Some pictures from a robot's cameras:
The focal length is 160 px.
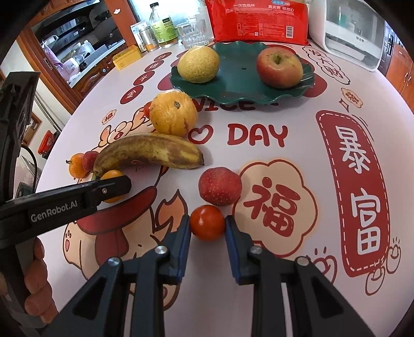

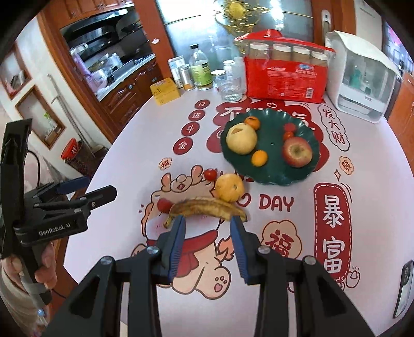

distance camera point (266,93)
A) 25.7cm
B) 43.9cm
B) 43.9cm
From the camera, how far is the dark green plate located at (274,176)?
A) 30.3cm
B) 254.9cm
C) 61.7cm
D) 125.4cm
A) 30.3cm
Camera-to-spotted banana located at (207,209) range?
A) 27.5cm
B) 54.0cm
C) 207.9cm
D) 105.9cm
A) 27.5cm
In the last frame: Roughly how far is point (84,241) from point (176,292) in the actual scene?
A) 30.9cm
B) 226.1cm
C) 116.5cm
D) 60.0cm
A) 30.9cm
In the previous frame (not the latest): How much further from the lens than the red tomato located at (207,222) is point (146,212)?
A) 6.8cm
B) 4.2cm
B) 4.2cm
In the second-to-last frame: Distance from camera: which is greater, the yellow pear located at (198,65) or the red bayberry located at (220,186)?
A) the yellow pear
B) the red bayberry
A) the yellow pear
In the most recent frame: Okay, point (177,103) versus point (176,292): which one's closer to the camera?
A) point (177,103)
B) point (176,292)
B) point (176,292)
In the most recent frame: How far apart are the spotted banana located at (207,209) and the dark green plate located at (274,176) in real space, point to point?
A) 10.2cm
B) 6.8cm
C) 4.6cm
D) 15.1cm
D) 15.1cm
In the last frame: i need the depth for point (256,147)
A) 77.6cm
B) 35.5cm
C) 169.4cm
B) 35.5cm
